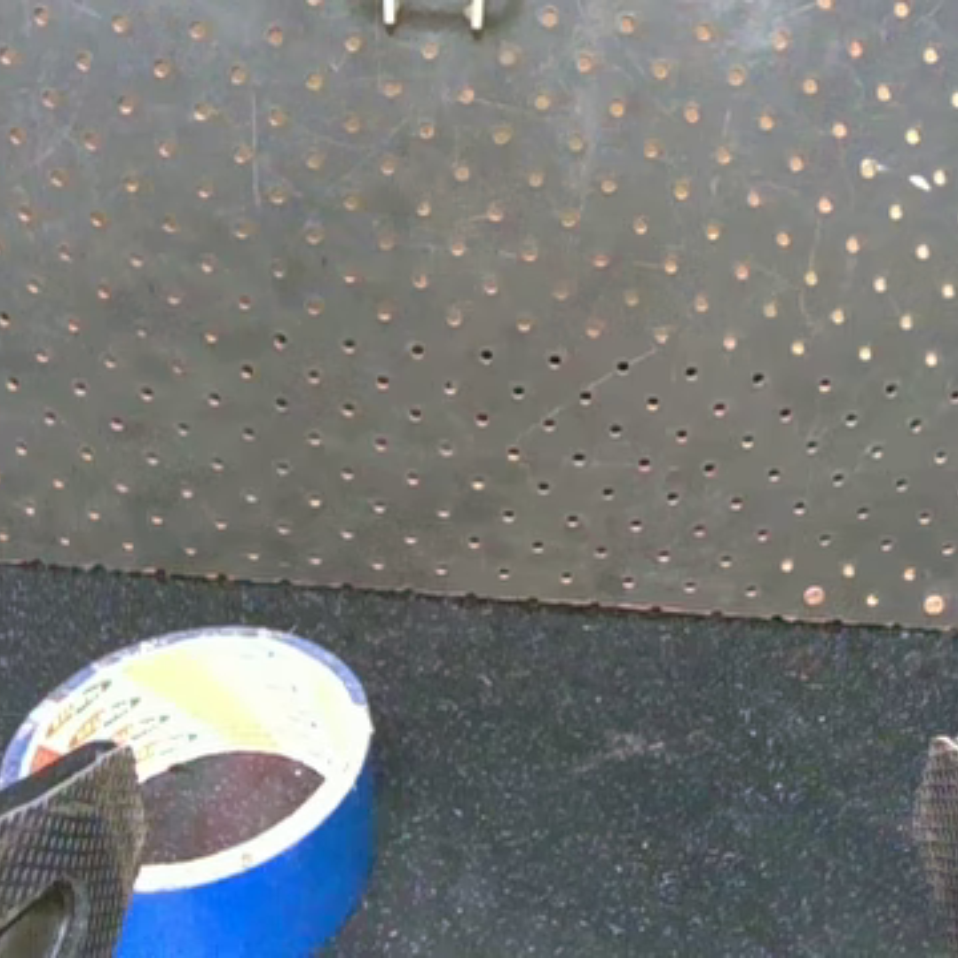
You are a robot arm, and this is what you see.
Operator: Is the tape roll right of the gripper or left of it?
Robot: left
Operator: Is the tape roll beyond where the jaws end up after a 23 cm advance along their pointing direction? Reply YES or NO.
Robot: NO
